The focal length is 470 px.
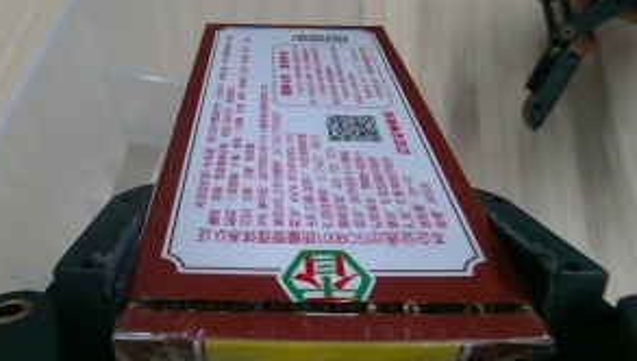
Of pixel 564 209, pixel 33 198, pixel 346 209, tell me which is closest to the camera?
pixel 346 209

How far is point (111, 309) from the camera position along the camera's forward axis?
64 millimetres

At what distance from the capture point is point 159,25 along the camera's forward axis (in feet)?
0.732

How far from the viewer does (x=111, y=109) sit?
9.18 inches

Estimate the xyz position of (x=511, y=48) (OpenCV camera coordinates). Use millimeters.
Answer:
(131, -90, 342)

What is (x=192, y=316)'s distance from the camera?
0.062 metres

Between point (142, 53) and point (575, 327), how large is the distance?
8.74 inches

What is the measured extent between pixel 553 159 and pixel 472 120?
0.051 metres

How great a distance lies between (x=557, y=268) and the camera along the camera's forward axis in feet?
0.228

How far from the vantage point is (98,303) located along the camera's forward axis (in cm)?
6.2

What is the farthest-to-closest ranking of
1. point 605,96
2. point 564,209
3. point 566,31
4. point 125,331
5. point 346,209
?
1. point 605,96
2. point 564,209
3. point 566,31
4. point 346,209
5. point 125,331

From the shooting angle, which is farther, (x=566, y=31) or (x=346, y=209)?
(x=566, y=31)

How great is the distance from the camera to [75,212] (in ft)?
0.709

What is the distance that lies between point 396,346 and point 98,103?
0.206 meters

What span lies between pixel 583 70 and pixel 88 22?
31.3 centimetres

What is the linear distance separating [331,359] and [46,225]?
0.176 meters

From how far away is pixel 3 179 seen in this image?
15.8cm

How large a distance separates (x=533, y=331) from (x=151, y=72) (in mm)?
226

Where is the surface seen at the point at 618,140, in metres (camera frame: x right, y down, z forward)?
(0.183, -0.025, 0.313)

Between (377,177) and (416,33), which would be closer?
(377,177)

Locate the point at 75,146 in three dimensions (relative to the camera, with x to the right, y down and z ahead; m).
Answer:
(-0.112, -0.016, 0.205)

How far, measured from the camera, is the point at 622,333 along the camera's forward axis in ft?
0.215

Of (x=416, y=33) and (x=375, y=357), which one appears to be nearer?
(x=375, y=357)
